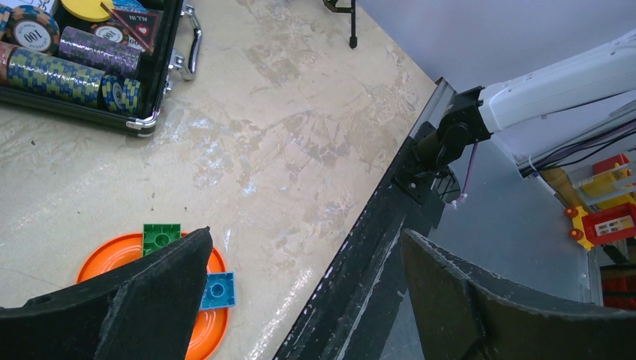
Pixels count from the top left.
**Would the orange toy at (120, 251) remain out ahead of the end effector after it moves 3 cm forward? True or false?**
true

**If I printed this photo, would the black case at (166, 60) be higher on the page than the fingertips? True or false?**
true

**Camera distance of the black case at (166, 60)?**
37.0 cm

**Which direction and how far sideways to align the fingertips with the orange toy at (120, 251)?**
17.9 cm to the left

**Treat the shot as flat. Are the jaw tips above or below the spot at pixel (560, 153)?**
below

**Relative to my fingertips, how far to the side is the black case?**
17.2 cm to the left

